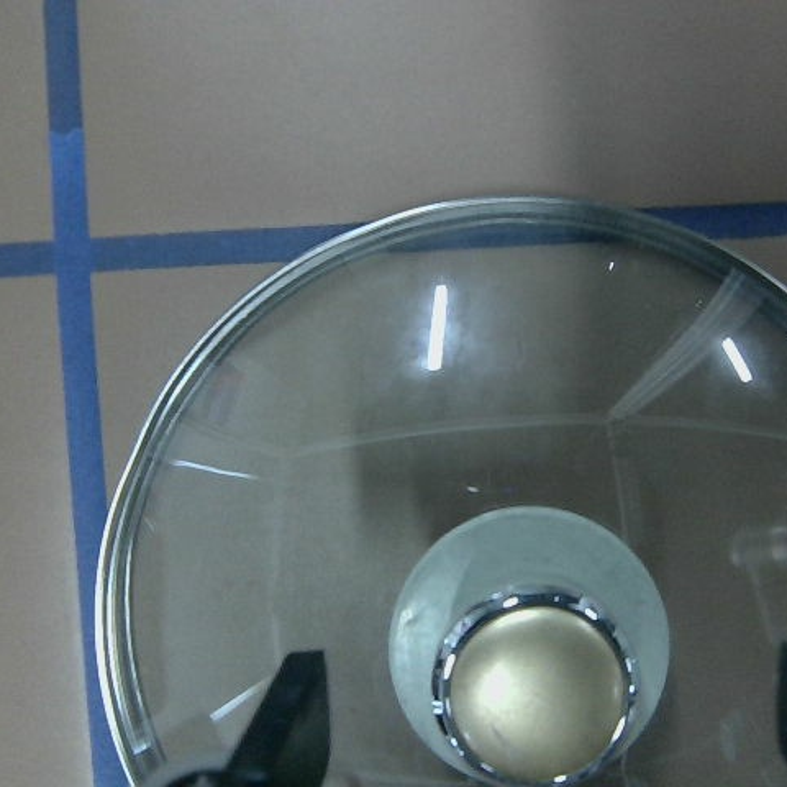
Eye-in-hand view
Operator: Give me the fingertip distance to the brass knob. Tell me briefly. If something is missing from the image, reply not visible.
Robot: It measures 6 mm.
